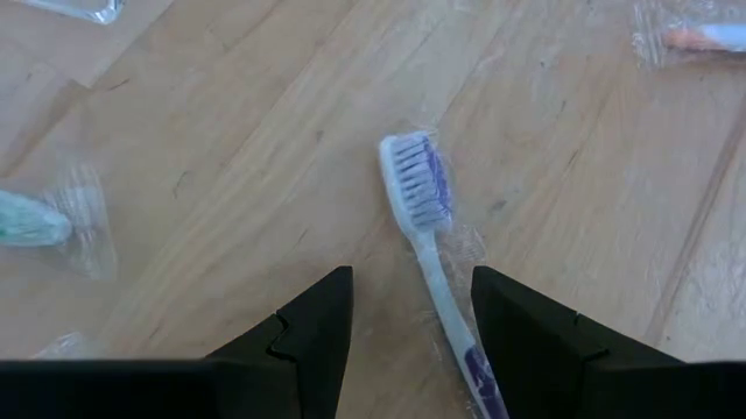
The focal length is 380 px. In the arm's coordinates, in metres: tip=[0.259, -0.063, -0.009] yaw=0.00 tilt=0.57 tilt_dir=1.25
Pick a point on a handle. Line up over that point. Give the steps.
Handle: pixel (457, 338)
Spot straight below the gripper: (408, 279)
Offset right in the image ~ 0.015 m
Offset up in the image ~ -0.017 m
Image right, in the arm's axes = (cos(yaw), sin(yaw)) = (cos(0.00), sin(0.00)) = (1.000, 0.000)
Image up, in the arm's axes = (-sin(yaw), cos(yaw)) = (0.000, 1.000)
Move = offset right * image right + offset up * image up = 0.015 * (1.000, 0.000) + (-0.017) * (0.000, 1.000) = (0.015, -0.017) m
Goal = tip + move = (0.259, -0.063) + (0.015, -0.017) = (0.274, -0.080) m
Length of the move = sqrt(0.015**2 + (-0.017)**2) = 0.023 m
Lined up before moving (within 0.02 m)? 0.023 >= 0.02, so no
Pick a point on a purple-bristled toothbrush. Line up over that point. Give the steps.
Purple-bristled toothbrush: pixel (422, 214)
Spot straight below the gripper: (408, 279)
Offset right in the image ~ 0.004 m
Offset up in the image ~ 0.019 m
Image right, in the arm's axes = (cos(yaw), sin(yaw)) = (cos(0.00), sin(0.00)) = (1.000, 0.000)
Image up, in the arm's axes = (-sin(yaw), cos(yaw)) = (0.000, 1.000)
Move = offset right * image right + offset up * image up = 0.004 * (1.000, 0.000) + 0.019 * (0.000, 1.000) = (0.004, 0.019) m
Goal = tip + move = (0.259, -0.063) + (0.004, 0.019) = (0.263, -0.044) m
Length of the move = sqrt(0.004**2 + 0.019**2) = 0.019 m
Lined up before moving (within 0.02 m)? 0.019 < 0.02, so yes
